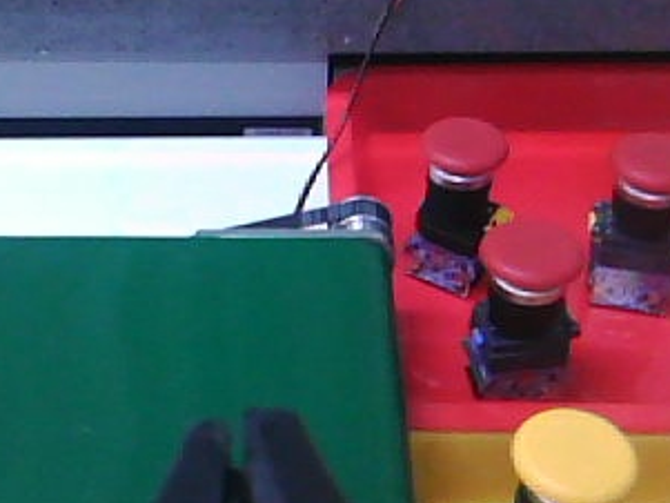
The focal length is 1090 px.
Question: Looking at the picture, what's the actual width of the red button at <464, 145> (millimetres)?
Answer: 34

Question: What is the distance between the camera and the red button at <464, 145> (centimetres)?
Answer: 46.8

